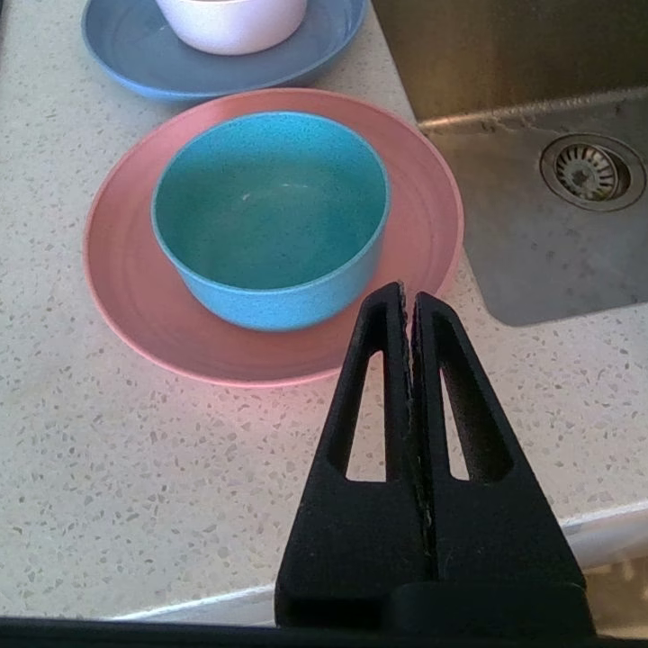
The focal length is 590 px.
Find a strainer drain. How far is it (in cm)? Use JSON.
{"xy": [589, 165], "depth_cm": 64.6}
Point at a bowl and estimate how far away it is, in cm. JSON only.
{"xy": [274, 187], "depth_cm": 31.9}
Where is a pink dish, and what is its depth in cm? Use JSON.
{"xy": [225, 354], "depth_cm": 27.0}
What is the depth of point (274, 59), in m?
0.398
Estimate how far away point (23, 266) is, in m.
0.314
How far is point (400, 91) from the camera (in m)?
0.391
